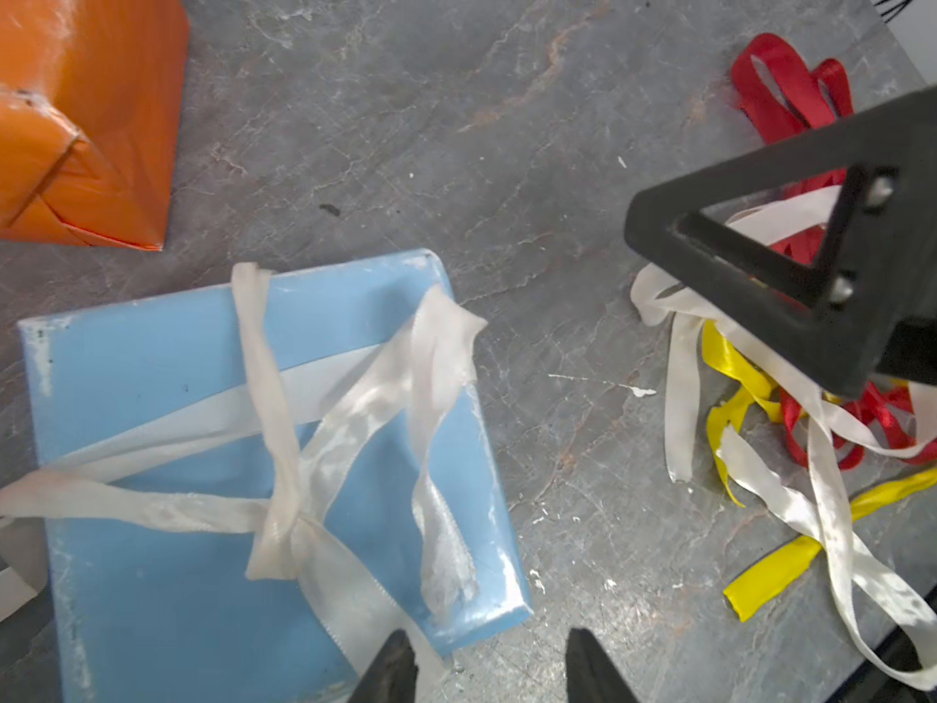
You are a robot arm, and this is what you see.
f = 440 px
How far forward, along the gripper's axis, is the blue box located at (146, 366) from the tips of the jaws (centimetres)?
6.1cm
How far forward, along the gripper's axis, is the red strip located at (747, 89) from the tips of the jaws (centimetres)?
32.9cm
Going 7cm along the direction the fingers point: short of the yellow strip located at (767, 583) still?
yes
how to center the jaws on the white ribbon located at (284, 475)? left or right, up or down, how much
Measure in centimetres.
left: 5.9cm, up: 1.2cm
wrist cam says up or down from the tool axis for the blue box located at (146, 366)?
up
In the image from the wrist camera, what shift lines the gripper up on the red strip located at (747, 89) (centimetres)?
right: 19.7cm, up: 13.2cm
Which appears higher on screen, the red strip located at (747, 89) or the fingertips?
the red strip located at (747, 89)
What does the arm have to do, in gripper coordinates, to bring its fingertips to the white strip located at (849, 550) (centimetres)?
right: 20.8cm, down: 9.9cm, forward: 12.4cm
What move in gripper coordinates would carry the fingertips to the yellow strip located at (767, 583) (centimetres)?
right: 15.9cm, down: 11.2cm, forward: 11.4cm
